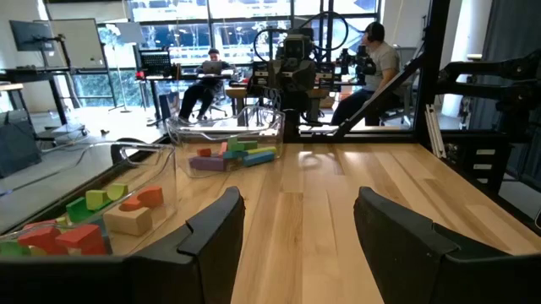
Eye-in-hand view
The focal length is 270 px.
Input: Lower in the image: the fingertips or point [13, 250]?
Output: point [13, 250]
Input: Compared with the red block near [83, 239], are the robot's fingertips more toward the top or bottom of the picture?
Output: top
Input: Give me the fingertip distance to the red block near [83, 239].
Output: 29.9 centimetres
